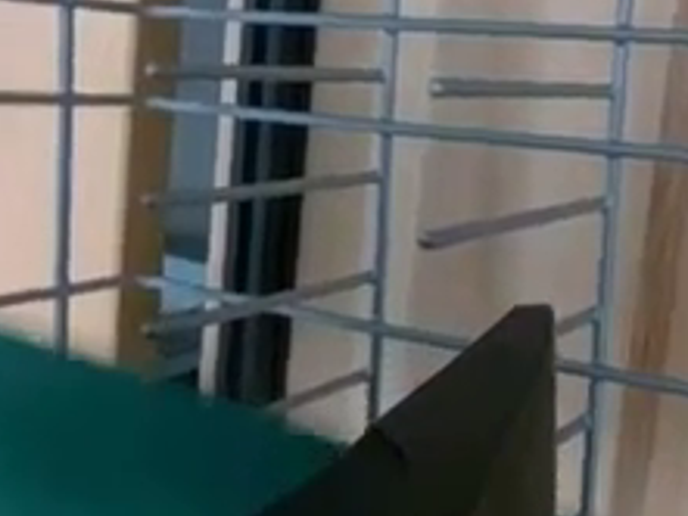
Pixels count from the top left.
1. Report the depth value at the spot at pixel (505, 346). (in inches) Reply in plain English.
The spot at pixel (505, 346) lies at roughly 3.7in from the camera.
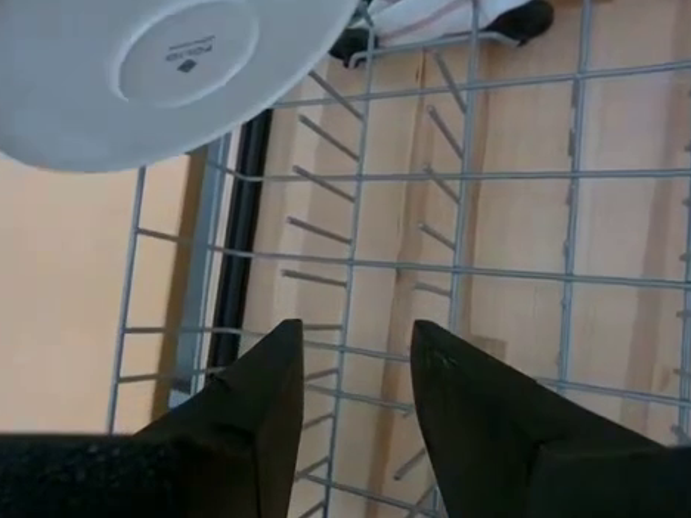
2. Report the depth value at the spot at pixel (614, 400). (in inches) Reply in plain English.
The spot at pixel (614, 400) lies at roughly 12.7in from the camera.
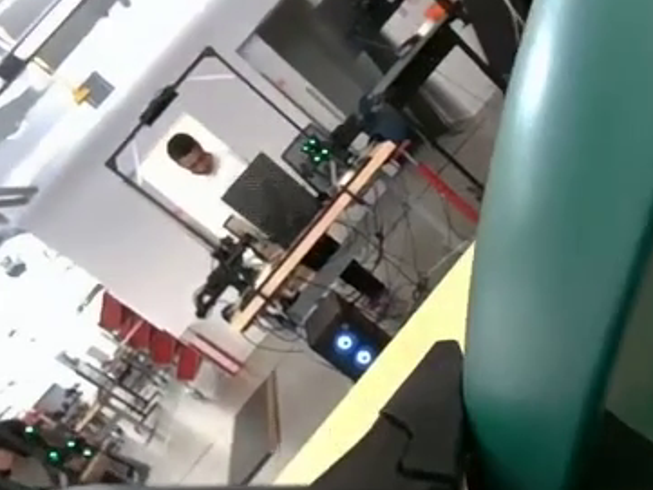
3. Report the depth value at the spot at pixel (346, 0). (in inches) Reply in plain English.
The spot at pixel (346, 0) lies at roughly 125.8in from the camera.
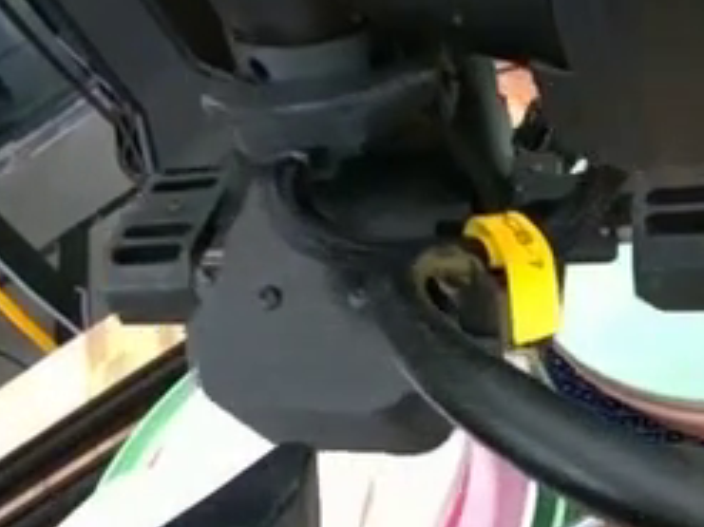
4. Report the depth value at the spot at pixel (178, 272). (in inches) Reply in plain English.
The spot at pixel (178, 272) lies at roughly 10.0in from the camera.
